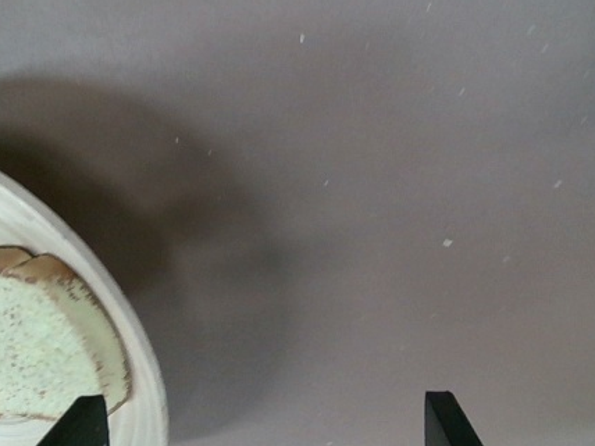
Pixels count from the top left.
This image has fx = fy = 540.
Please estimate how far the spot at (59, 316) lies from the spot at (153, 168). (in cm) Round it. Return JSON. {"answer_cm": 11}
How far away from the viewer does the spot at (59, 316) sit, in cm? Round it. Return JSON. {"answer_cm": 29}
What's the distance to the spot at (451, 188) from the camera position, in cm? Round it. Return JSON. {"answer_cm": 32}
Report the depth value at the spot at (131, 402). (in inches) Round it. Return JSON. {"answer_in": 13}
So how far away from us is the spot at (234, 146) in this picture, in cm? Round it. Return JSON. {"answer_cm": 33}
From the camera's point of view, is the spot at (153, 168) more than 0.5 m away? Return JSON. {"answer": false}
